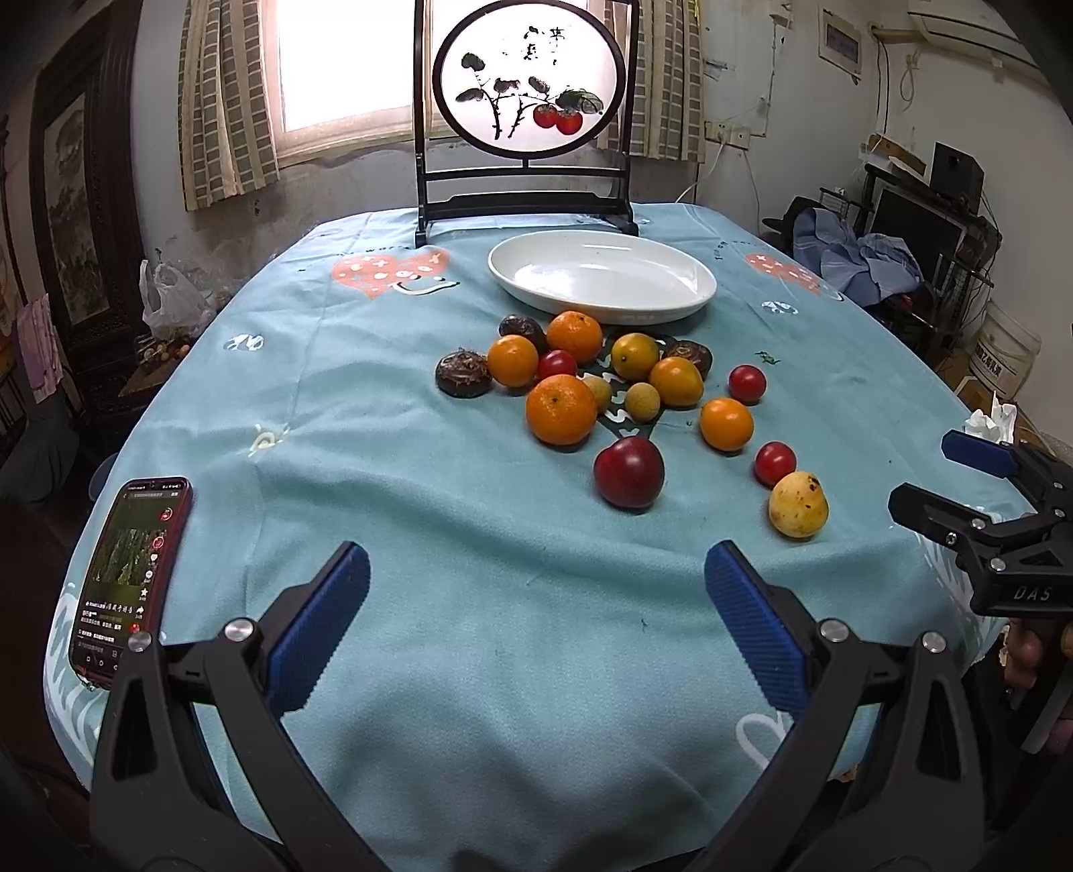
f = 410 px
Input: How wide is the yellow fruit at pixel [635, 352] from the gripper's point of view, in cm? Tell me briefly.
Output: To fit around the yellow fruit at pixel [635, 352], the fingers should spread 3.3cm.
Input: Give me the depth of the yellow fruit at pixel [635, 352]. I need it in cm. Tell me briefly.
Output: The distance from the camera to the yellow fruit at pixel [635, 352] is 29.8cm.
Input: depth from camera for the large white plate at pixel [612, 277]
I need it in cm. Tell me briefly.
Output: From the lens, the large white plate at pixel [612, 277] is about 46.6cm away.
